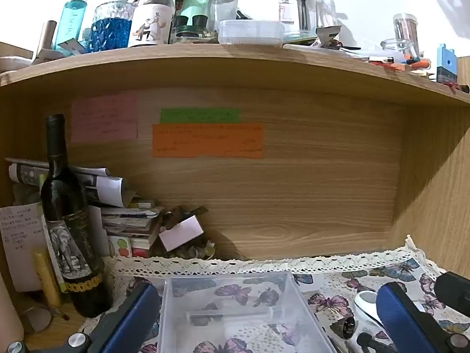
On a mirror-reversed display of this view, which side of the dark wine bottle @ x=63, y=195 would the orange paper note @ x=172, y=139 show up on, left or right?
Left.
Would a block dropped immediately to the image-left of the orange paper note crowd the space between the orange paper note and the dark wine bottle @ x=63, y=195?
Yes.
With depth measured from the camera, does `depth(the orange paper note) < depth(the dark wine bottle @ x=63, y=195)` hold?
No.
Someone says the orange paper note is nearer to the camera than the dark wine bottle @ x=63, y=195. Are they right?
No.
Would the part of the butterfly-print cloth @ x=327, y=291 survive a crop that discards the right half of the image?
No.
